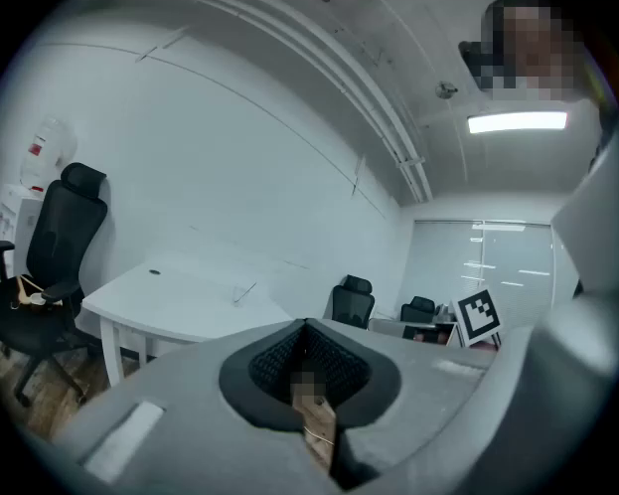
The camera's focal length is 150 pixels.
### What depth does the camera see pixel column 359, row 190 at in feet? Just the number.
5.7

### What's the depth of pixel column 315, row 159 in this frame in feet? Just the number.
4.3

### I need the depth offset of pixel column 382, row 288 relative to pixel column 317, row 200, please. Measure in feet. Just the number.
3.0

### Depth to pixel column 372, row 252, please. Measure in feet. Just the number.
6.6

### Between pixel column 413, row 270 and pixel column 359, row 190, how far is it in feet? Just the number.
4.9

